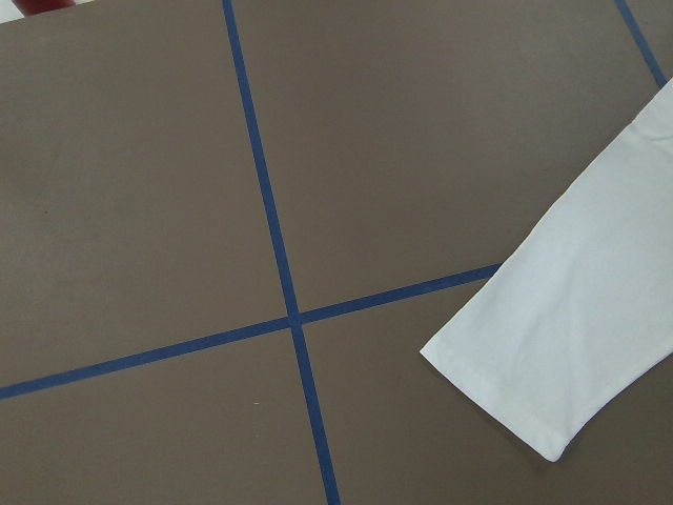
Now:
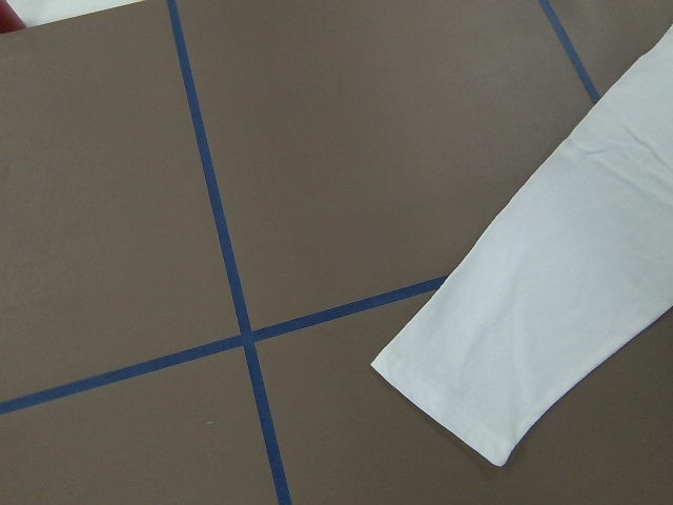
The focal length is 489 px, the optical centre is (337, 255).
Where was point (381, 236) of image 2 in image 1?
[432, 221]
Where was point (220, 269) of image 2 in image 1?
[268, 250]
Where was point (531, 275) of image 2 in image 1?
[590, 265]
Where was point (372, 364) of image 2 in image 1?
[421, 351]
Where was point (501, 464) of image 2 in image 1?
[554, 459]
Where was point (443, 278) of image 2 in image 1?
[496, 266]
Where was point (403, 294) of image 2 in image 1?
[454, 280]
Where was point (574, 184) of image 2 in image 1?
[638, 172]
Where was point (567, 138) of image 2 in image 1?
[630, 124]
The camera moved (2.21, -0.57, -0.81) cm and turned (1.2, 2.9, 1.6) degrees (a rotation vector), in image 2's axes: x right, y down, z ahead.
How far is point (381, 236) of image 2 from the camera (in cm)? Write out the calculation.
In image 1: (432, 221)
Lens distortion: small
Corrected for the turn = (432, 221) rotated by (-1.2, -2.9, -1.6) degrees = (406, 229)
Shift in x = 406 - 381 = 25 px
Pixels from centre = 406 - 337 = 69 px
Depth = (focal length · move right - pixels from centre · move ahead) / shift = (489 · 2.21 - 69 · (-0.81)) / 25 = (1080.69 - (-55.89)) / 25 = 1136.58 / 25 = 45.5 cm
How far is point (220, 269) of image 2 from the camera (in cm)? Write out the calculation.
In image 1: (268, 250)
Lens distortion: small
Corrected for the turn = (268, 250) rotated by (-1.2, -2.9, -1.6) degrees = (243, 263)
Shift in x = 243 - 220 = 23 px
Pixels from centre = 243 - 337 = -94 px
Depth = (focal length · move right - pixels from centre · move ahead) / shift = (489 · 2.21 - (-94) · (-0.81)) / 23 = (1080.69 - 76.14) / 23 = 1004.55 / 23 = 43.7 cm
